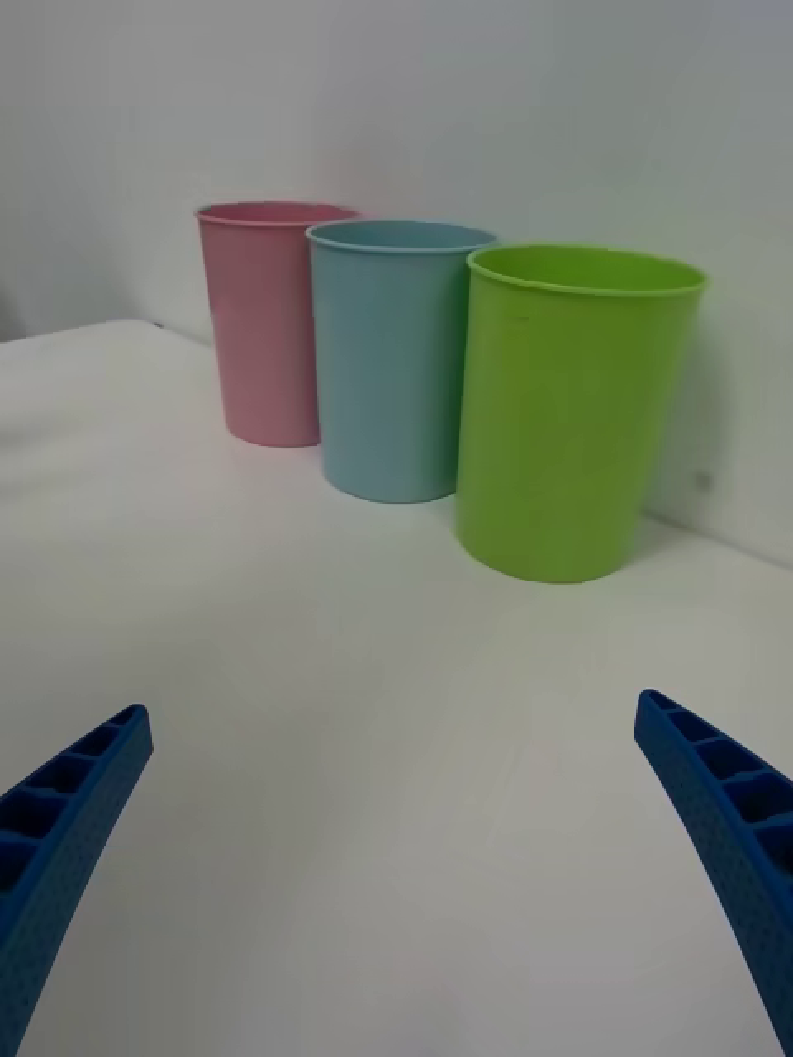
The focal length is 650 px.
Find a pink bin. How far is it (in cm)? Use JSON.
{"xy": [266, 329], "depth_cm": 62.2}
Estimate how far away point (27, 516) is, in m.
0.564
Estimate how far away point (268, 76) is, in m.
0.699
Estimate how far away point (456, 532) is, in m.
0.559
